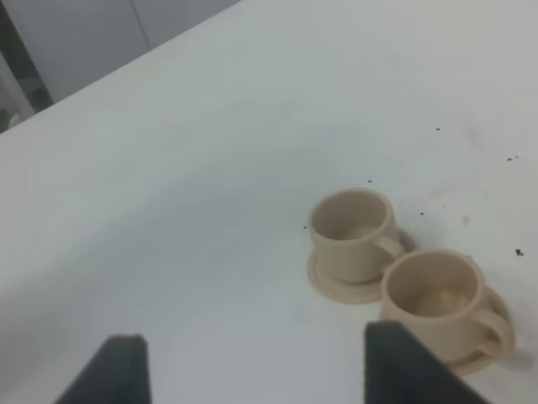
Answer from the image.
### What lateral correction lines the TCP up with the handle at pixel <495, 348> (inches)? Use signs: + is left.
-5.8

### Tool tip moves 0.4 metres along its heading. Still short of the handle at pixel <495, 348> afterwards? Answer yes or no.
No

